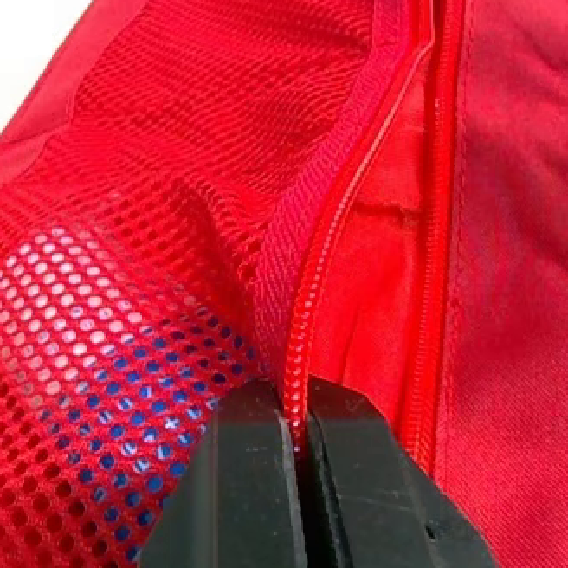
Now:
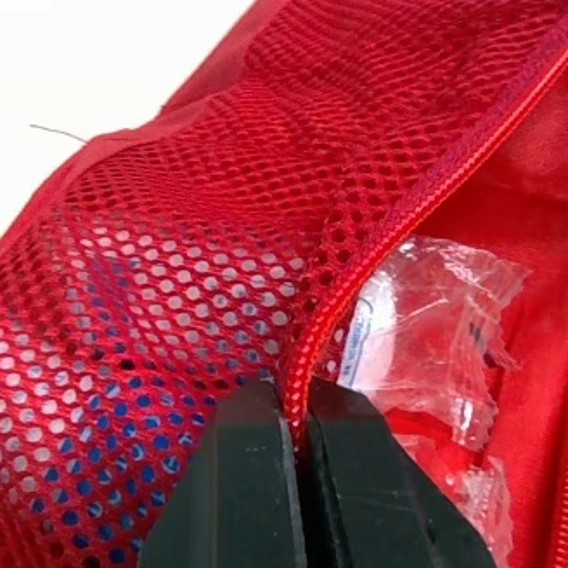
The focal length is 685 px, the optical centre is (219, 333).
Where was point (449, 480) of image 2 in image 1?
hidden
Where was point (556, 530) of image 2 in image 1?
hidden
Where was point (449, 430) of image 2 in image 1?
hidden
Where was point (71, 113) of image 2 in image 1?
out of view
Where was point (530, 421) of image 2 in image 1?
hidden
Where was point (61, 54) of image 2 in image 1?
out of view
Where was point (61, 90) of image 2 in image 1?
out of view
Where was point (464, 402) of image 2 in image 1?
hidden
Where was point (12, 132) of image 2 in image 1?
out of view
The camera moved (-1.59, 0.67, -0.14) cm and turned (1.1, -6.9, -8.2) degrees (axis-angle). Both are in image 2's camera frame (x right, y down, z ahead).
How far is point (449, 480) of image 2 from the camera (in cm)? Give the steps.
In image 1: hidden, so can't triangulate
Estimated depth ≈ 10.9 cm
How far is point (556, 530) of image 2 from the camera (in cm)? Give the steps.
In image 1: hidden, so can't triangulate
Estimated depth ≈ 10.6 cm
